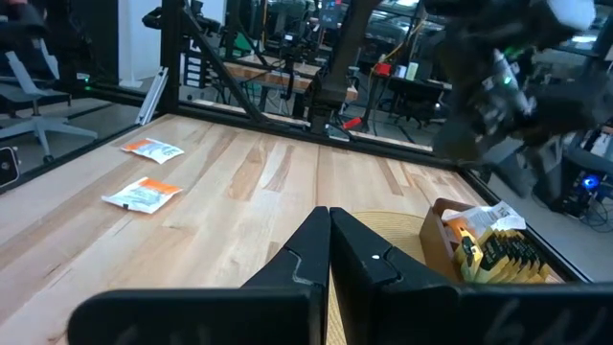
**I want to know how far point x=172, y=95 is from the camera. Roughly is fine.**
around 69 centimetres

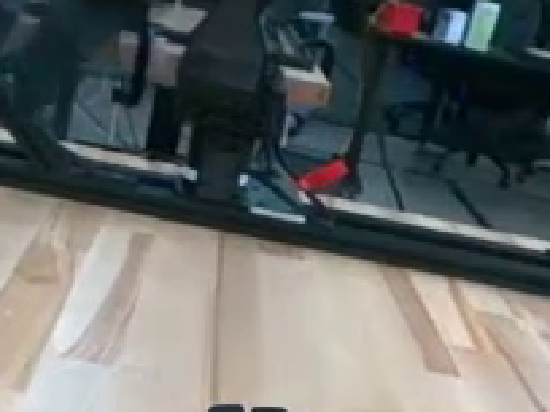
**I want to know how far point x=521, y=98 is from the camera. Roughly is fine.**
around 367 centimetres

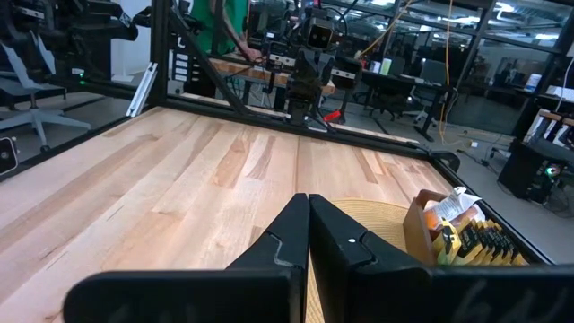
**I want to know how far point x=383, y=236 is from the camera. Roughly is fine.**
around 40 centimetres

